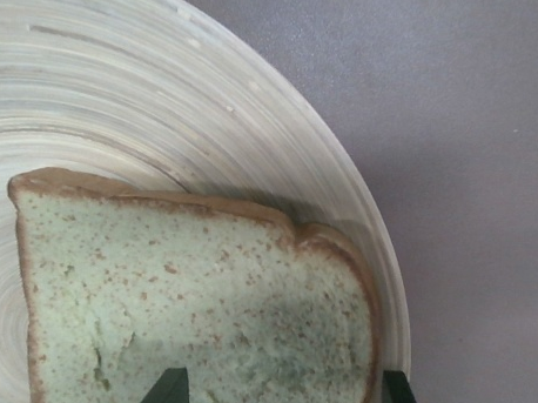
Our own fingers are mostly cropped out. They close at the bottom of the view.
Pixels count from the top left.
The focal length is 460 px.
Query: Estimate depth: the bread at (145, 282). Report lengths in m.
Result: 0.170 m
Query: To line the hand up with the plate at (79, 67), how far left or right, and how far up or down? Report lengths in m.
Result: left: 0.075 m / up: 0.116 m
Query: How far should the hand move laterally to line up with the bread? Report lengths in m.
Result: left: 0.054 m
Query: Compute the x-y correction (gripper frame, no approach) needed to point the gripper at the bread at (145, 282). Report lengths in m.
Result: left: 0.054 m / up: 0.037 m
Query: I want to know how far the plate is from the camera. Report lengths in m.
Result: 0.162 m
